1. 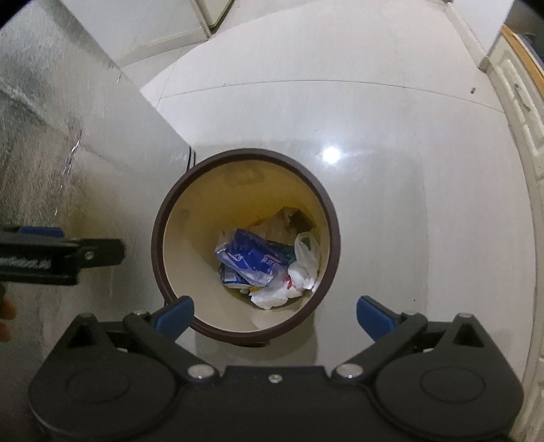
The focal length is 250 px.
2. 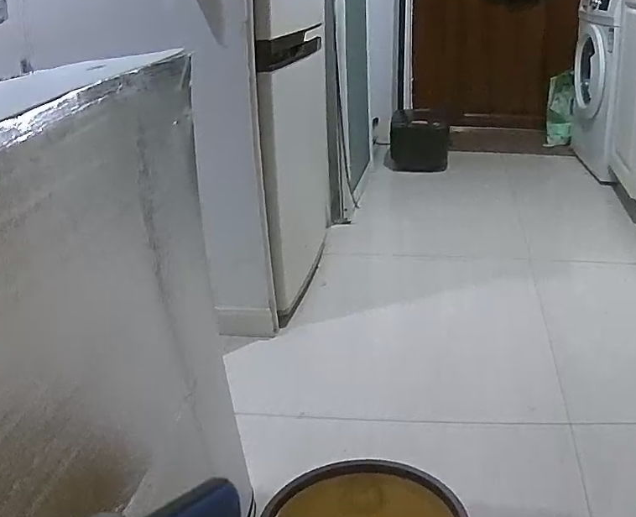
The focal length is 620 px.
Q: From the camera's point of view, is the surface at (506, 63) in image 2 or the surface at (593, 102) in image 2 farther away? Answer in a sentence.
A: From the camera's viewpoint, the farther of the surface at (593, 102) in image 2 and the surface at (506, 63) in image 2 is the surface at (506, 63) in image 2.
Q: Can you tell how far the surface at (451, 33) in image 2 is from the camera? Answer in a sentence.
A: The estimated depth of the surface at (451, 33) in image 2 from the camera is 3086 millimeters.
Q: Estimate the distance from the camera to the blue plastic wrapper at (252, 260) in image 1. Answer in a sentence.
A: In camera coordinates, the blue plastic wrapper at (252, 260) in image 1 has a depth of 449 millimeters.
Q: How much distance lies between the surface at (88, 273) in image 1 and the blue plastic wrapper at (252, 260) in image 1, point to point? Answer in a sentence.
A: Going straight from the surface at (88, 273) in image 1 to the blue plastic wrapper at (252, 260) in image 1 covers 283 millimeters.
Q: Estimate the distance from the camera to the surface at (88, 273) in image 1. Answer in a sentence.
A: The distance from the camera to the surface at (88, 273) in image 1 comes out to 304 millimeters.
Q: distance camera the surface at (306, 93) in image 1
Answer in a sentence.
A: From where the picture was taken, the surface at (306, 93) in image 1 is about 630 millimeters away.
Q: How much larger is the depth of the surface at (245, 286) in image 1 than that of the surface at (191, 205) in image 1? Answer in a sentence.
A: The offset in depth of the surface at (245, 286) in image 1 relative to the surface at (191, 205) in image 1 is 90 millimeters.
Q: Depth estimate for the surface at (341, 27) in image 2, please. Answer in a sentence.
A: The estimated depth of the surface at (341, 27) in image 2 from the camera is 1938 millimeters.
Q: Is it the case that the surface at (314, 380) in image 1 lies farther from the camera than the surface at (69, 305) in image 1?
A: no
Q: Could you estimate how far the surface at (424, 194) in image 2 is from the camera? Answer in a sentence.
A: The depth of the surface at (424, 194) in image 2 is 2452 millimeters.
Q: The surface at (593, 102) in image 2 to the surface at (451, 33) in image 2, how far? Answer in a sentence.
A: The straight-line distance between the surface at (593, 102) in image 2 and the surface at (451, 33) in image 2 is 931 millimeters.
